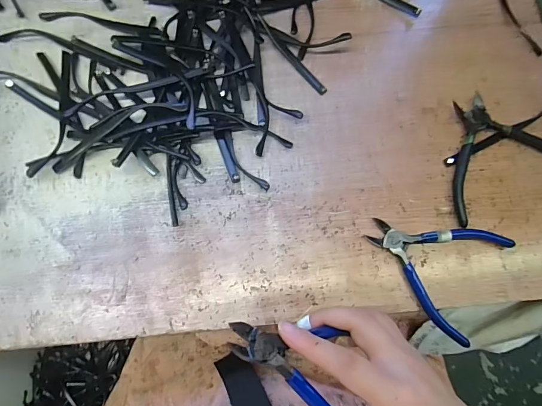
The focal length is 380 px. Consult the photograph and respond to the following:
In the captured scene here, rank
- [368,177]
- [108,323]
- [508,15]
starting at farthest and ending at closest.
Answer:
[508,15], [368,177], [108,323]

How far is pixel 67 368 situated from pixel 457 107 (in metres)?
1.041

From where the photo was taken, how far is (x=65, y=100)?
1.187 feet

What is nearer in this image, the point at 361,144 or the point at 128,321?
the point at 128,321

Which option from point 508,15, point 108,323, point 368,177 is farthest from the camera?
point 508,15

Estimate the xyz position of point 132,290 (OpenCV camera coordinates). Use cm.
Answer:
(-12.3, 7.8, 32.9)

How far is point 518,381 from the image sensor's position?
1.011 metres

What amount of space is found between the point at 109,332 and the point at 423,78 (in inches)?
14.93

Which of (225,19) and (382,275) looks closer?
(382,275)

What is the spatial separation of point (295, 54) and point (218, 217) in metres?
0.182

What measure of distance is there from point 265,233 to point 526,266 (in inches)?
9.25

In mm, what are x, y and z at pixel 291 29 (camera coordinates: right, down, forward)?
(20, -173, 387)

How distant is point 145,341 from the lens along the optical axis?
0.514 m

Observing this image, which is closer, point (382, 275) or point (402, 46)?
point (382, 275)

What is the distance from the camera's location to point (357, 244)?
0.342 metres

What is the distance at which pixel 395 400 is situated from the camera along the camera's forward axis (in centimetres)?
20.8

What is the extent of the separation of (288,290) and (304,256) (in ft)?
0.110

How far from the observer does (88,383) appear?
908 mm

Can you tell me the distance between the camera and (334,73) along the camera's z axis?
386 millimetres

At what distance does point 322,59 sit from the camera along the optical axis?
0.390 meters

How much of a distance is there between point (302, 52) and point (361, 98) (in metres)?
0.076

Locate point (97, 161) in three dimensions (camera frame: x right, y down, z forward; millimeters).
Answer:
(-165, -39, 359)

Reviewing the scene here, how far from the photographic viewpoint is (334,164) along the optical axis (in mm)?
361
